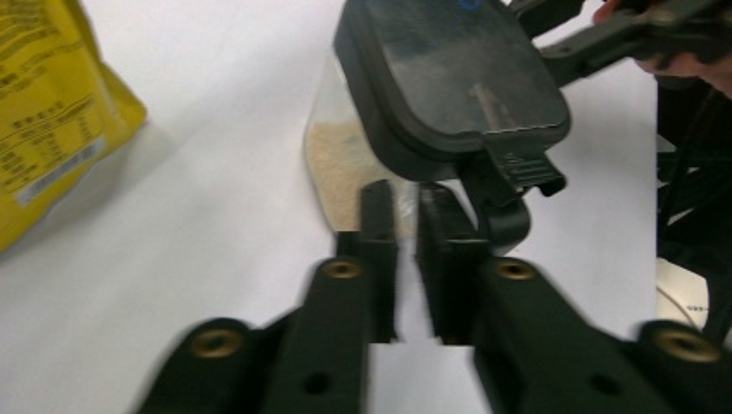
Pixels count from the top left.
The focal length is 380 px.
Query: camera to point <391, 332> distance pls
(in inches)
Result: 3.3 inches
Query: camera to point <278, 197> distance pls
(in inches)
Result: 7.1 inches
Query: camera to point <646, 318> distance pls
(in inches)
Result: 9.0 inches
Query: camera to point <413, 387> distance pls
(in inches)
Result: 6.4 inches
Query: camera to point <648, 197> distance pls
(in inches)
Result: 10.8 inches
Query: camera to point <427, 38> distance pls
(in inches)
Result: 5.1 inches
